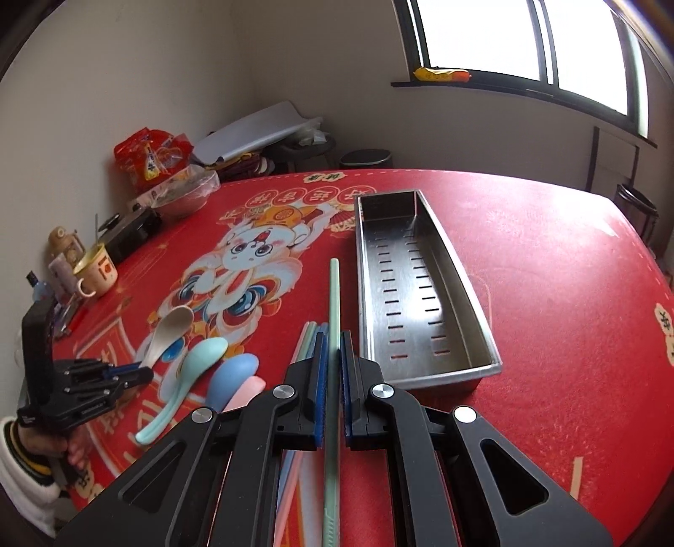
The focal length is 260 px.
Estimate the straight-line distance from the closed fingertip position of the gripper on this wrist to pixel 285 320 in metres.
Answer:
0.14

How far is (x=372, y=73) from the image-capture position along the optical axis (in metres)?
0.91

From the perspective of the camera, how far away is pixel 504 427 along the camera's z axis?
0.453ft

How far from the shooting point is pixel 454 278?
224 mm

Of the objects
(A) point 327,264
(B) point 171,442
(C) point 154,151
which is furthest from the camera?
(C) point 154,151

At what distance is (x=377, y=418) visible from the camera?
7.0cm

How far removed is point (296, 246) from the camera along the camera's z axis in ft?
1.21

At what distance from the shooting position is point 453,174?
468mm

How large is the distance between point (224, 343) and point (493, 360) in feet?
0.80

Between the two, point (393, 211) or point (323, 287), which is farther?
point (393, 211)

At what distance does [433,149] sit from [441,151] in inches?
1.55

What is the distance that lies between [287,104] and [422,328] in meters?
1.36

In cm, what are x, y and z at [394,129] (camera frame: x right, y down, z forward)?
(29.7, -71.4, 106.5)

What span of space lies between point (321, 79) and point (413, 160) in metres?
0.62

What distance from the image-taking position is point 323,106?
1100mm

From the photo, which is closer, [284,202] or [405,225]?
[405,225]

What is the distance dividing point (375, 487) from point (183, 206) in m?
0.65

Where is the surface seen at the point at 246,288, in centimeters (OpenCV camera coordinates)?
(-10.9, 1.1, 31.8)

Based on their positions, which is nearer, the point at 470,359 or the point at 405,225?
the point at 470,359

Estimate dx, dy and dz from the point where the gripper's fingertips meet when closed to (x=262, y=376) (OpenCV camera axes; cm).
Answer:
(-6.4, 5.1, 9.0)

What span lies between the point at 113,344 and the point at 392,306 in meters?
0.40

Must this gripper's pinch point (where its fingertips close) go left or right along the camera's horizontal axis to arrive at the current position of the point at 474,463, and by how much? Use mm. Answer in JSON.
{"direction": "right", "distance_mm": 33}

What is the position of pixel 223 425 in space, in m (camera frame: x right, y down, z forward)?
(-0.034, 0.046, 0.067)

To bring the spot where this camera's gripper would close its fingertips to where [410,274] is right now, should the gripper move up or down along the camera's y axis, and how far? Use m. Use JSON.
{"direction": "up", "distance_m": 0.042}

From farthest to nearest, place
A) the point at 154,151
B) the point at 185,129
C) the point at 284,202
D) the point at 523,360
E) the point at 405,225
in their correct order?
the point at 185,129
the point at 154,151
the point at 284,202
the point at 405,225
the point at 523,360

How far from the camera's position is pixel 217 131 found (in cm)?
94.5

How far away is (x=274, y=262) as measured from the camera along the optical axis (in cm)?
34.8
